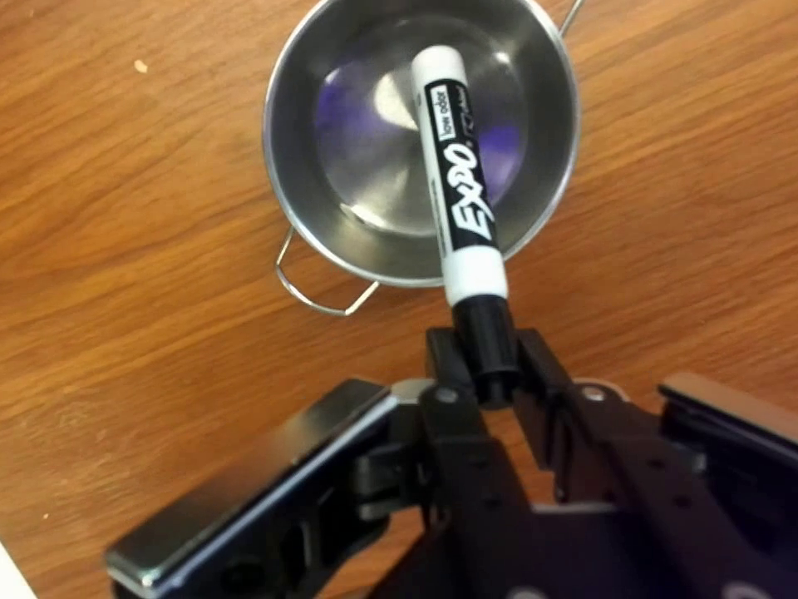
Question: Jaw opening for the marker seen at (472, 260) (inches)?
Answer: 0.6in

